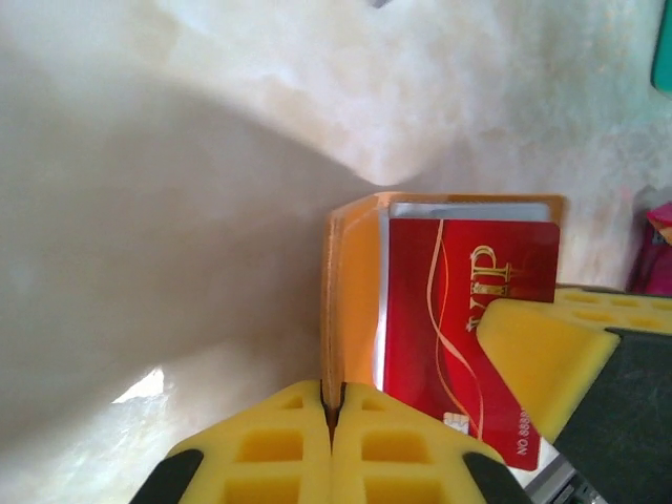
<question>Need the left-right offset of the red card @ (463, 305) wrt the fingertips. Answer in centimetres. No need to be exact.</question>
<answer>From here, 4 cm right.</answer>
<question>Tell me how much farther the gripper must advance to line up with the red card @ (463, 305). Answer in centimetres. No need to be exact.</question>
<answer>5 cm more.</answer>
